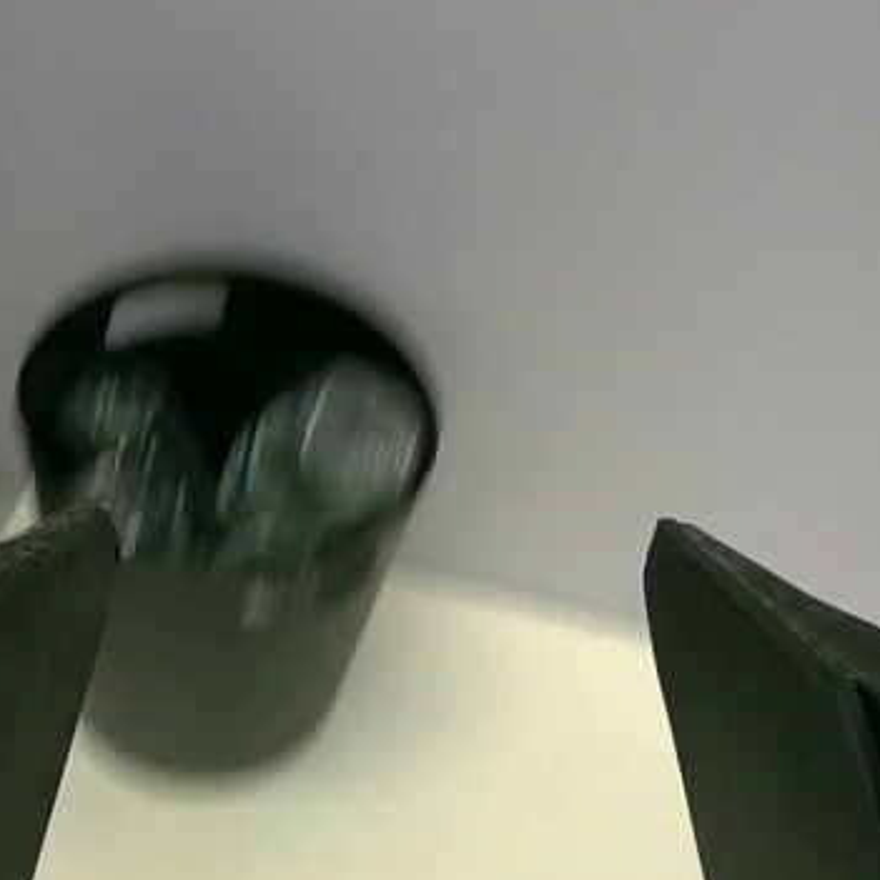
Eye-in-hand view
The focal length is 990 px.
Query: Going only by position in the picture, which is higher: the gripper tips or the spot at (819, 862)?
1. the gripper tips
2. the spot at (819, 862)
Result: 1
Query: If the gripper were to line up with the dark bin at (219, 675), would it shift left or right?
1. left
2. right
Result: 1
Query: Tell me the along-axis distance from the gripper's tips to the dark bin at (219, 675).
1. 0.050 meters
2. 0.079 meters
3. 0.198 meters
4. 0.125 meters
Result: 4
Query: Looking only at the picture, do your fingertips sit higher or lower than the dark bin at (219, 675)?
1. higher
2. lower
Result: 1
